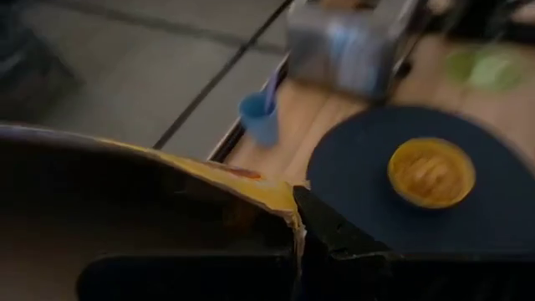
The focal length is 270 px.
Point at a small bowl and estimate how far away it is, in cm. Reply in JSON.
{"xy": [416, 145], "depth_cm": 47.0}
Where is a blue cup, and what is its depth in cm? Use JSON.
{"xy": [252, 109], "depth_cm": 55.4}
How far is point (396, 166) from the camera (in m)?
0.465
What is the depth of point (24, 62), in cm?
240.8
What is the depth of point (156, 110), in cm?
202.1
